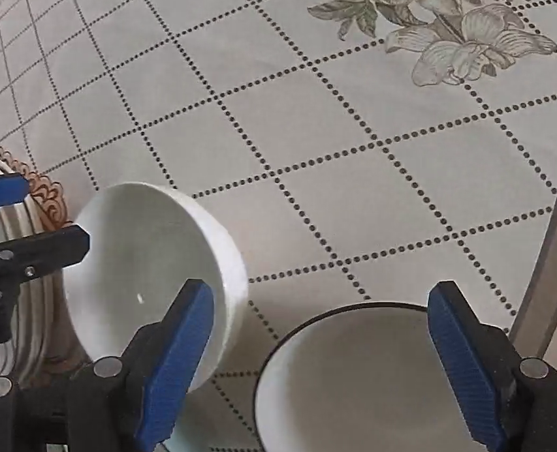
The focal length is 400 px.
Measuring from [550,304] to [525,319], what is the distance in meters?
0.016

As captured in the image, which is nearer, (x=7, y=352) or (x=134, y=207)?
(x=134, y=207)

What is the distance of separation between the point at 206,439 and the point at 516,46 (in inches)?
12.63

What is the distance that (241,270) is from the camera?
0.708 ft

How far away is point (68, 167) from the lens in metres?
0.301

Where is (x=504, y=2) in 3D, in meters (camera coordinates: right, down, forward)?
(0.129, -0.128, 0.179)

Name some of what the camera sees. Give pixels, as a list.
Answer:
- black-rimmed white bowl (375, 406)

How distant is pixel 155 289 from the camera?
0.239 m

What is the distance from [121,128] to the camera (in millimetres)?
278

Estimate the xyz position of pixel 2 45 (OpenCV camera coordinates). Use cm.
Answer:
(-34.0, -20.0, 36.3)

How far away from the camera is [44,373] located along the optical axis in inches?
12.59

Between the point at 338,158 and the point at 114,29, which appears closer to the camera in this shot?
the point at 338,158

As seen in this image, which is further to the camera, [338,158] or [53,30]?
[53,30]

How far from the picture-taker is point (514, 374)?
71 millimetres

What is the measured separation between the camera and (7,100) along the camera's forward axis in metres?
0.346

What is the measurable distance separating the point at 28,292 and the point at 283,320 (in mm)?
192

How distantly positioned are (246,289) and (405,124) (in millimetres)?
126

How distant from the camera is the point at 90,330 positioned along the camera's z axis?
0.220 meters
